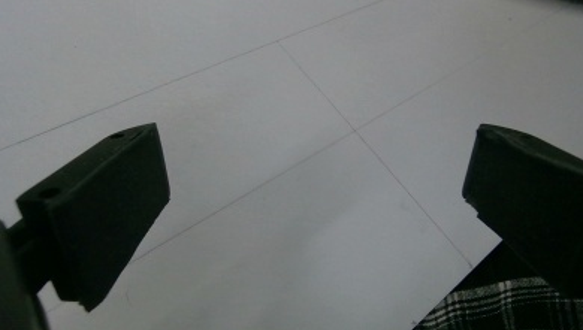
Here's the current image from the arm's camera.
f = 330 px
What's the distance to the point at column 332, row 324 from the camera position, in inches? 6.3 inches
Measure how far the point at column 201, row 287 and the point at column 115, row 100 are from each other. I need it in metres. 0.126 metres
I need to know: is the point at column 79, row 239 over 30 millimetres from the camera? Yes
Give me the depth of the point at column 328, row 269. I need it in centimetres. 17.2 centimetres
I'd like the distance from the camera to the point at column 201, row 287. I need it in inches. 6.3 inches
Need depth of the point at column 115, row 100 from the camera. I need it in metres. 0.200 metres
